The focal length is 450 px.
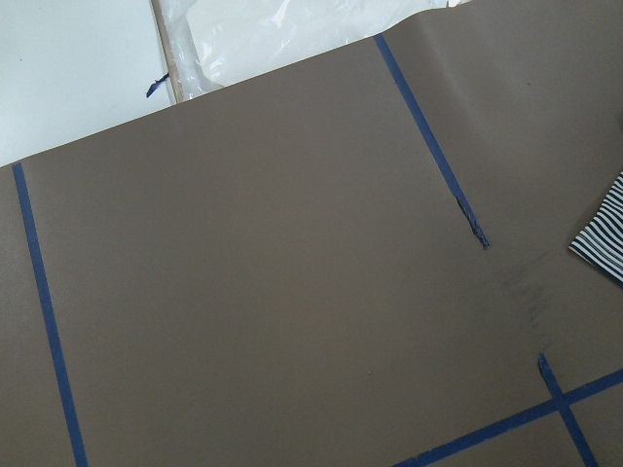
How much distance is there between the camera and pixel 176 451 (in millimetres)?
389

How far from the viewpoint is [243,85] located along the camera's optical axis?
18.93 inches

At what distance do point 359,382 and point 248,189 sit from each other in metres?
0.211

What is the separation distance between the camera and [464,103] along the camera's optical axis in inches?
18.23

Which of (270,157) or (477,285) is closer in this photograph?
(477,285)

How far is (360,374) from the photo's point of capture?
0.399 metres

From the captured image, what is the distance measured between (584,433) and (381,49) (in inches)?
16.22

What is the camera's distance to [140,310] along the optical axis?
0.422m

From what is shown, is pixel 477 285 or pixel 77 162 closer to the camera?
pixel 477 285

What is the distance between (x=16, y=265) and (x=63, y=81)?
294 millimetres

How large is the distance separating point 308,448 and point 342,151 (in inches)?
10.92

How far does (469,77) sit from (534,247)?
18.8 centimetres

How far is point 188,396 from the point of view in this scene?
40.0cm

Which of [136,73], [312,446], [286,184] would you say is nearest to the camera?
[312,446]

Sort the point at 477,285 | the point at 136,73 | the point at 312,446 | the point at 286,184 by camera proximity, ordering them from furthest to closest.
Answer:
the point at 136,73 → the point at 286,184 → the point at 477,285 → the point at 312,446

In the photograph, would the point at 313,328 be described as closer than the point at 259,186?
Yes

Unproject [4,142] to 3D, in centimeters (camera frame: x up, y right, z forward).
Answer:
(12.1, -39.7, 58.1)

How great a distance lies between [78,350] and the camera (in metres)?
0.415

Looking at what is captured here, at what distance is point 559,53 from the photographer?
1.553 feet

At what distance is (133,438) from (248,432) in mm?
101

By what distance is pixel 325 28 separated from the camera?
609 millimetres

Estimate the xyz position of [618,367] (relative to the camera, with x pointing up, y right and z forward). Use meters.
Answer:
(-0.114, 0.266, 0.391)

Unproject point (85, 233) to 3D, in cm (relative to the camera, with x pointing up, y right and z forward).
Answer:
(0.3, -22.3, 44.5)
